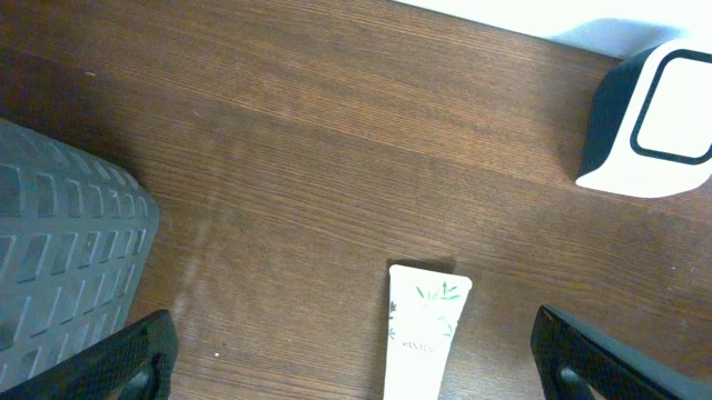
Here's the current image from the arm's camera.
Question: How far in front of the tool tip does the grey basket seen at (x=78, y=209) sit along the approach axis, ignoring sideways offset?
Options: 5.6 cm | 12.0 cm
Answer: 12.0 cm

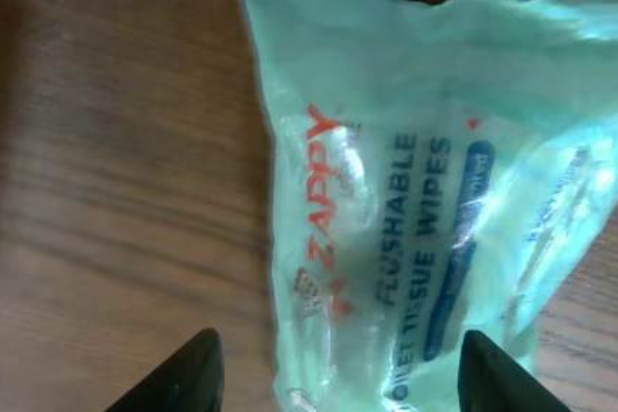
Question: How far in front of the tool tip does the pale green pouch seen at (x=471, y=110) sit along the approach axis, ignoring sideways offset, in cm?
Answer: 1.9 cm

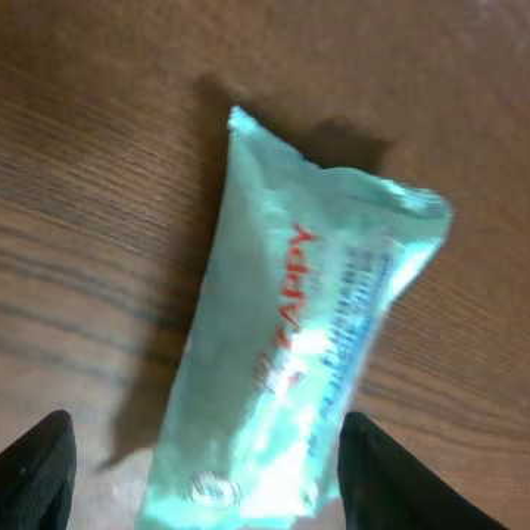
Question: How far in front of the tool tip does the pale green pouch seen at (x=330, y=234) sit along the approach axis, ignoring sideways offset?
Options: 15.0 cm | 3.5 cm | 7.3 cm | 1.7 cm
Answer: 3.5 cm

